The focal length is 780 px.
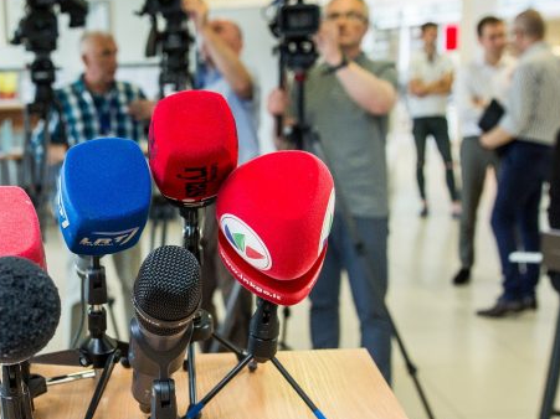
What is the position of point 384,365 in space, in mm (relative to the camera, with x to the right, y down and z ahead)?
(324, 493, 2495)

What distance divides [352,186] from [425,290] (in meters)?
2.27

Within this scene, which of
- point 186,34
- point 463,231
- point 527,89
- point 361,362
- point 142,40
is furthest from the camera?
point 142,40

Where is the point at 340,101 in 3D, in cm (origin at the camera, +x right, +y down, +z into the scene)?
(18, -34, 252)

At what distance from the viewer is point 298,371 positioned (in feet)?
4.41

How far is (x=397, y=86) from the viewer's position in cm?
267

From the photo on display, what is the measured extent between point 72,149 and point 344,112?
1548 mm

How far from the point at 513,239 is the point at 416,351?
3.17ft

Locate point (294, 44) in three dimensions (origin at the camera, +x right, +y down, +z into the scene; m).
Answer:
(0.04, -0.48, 2.31)

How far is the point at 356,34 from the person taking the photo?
246 cm

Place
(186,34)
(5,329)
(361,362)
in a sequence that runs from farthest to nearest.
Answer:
(186,34), (361,362), (5,329)

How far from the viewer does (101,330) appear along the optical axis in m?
1.15

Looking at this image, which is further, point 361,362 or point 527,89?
point 527,89

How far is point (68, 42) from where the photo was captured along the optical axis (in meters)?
7.71

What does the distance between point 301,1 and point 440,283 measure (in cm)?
289

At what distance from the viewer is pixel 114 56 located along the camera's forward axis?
299cm

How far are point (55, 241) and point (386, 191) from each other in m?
3.71

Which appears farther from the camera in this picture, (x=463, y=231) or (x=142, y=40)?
(x=142, y=40)

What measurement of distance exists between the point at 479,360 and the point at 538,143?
120 centimetres

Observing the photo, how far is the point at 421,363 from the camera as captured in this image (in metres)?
3.43

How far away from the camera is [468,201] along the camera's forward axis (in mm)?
4542

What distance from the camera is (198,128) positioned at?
109cm

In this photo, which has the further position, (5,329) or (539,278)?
(539,278)
